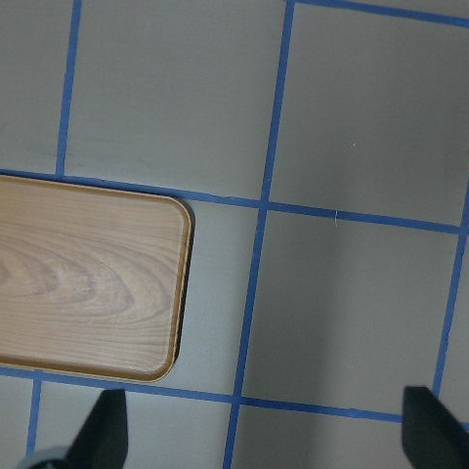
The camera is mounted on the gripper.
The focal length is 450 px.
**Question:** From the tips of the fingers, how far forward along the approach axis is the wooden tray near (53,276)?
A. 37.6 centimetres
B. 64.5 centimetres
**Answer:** A

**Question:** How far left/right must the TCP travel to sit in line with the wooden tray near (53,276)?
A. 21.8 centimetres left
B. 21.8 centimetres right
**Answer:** A

